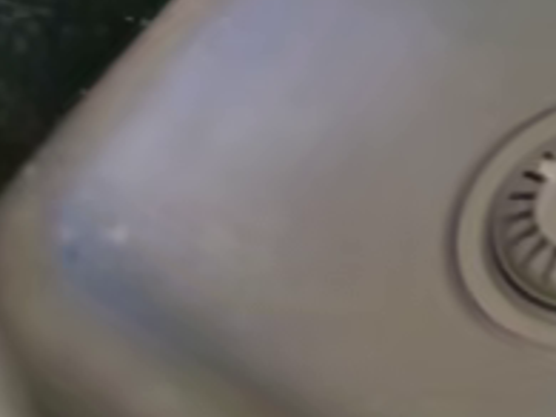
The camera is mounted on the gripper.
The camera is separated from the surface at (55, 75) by 13.2 centimetres.
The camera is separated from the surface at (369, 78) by 13.7 centimetres.
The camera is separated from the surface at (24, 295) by 14.8 centimetres.
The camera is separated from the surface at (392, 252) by 15.2 centimetres.
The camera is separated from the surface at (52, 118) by 13.5 centimetres.
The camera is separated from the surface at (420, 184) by 14.7 centimetres.
